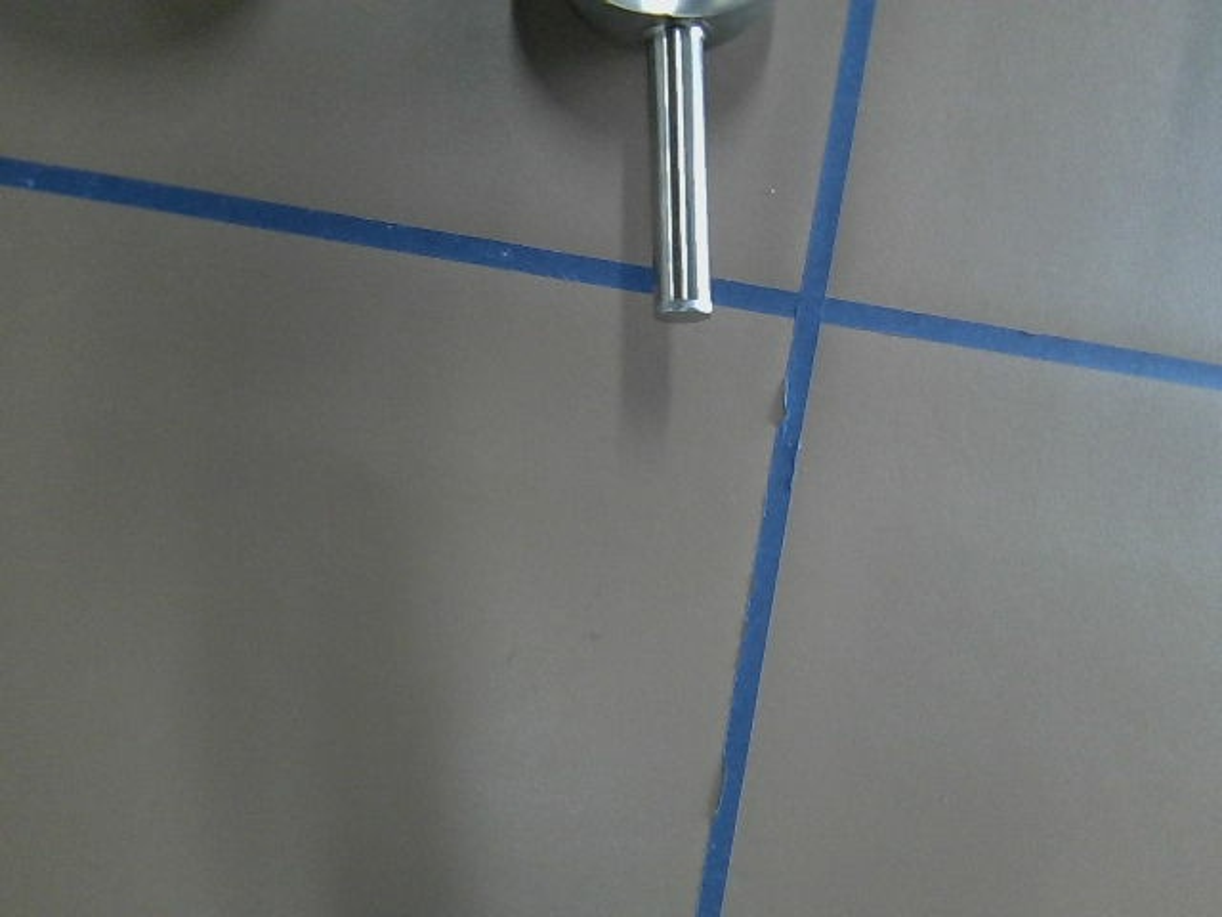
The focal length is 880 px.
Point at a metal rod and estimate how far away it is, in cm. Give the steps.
Position in the image: (676, 42)
Edges: (656, 171), (706, 170)
Apparent size = √((706 - 656)² + (171 - 170)²) = 50 px
True size ≈ 1.6 cm
Distance = focal length · true size / apparent size = 880 · 1.6 / 50 = 28.2 cm
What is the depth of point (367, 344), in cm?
32.7
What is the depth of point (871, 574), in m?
0.349
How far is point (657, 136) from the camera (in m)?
0.283
